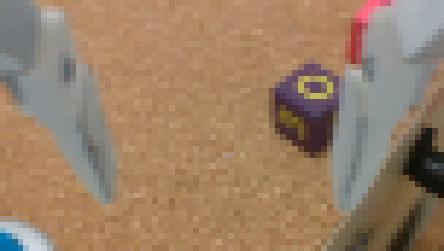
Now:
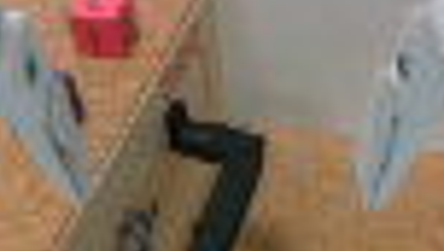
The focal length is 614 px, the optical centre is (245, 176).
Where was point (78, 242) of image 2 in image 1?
out of view
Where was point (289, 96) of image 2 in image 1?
out of view
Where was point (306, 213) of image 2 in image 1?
out of view
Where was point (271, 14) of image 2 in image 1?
out of view
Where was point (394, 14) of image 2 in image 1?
out of view
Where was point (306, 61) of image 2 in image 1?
out of view
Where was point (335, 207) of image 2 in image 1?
out of view
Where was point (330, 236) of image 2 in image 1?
out of view
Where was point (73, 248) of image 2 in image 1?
out of view
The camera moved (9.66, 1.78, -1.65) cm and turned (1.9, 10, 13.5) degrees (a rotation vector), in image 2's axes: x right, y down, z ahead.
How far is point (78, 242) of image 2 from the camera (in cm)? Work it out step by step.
Same point in image 1: out of view, so can't triangulate
Estimated depth ≈ 37.3 cm
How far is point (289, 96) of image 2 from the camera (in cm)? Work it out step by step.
Same point in image 1: out of view, so can't triangulate
Estimated depth ≈ 66.7 cm
